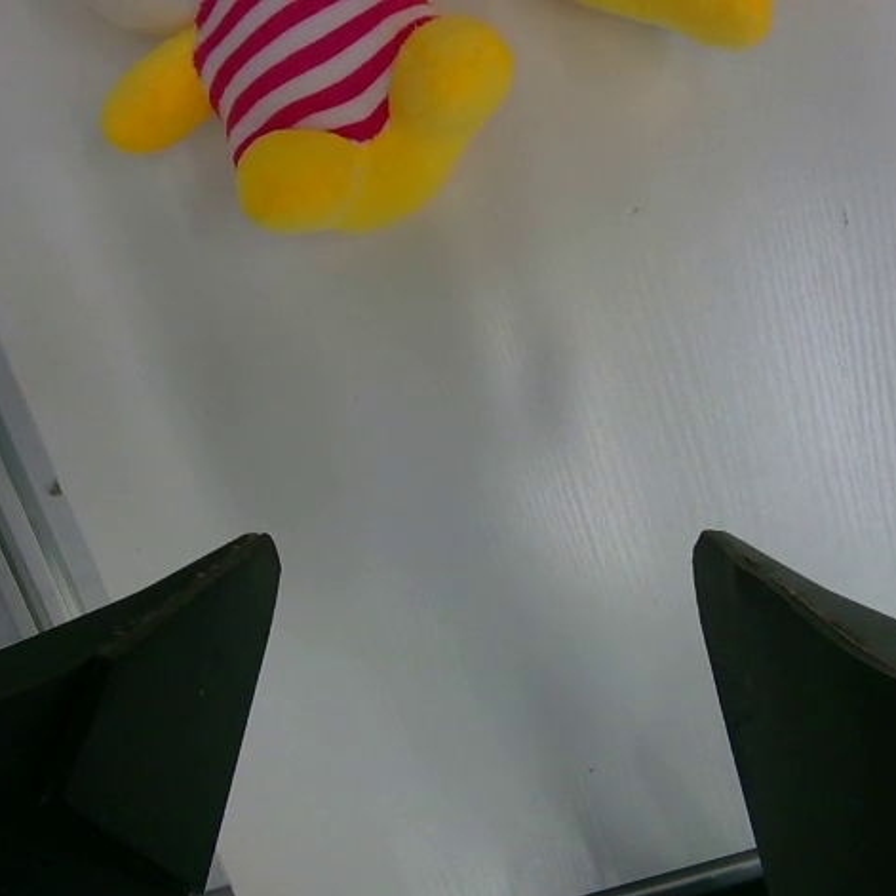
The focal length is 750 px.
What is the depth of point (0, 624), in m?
0.358
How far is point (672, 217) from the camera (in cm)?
29.7
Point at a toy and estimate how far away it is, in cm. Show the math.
Pixel: (350, 103)
Endpoints: (105, 116), (489, 116)
Span in the image = 489 - 105 = 384 px
Physical span: about 12.8 cm
Distance = focal length * physical span / span in the image = 750 * 12.8 / 384 = 25.0 cm
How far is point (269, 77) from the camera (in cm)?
22.7
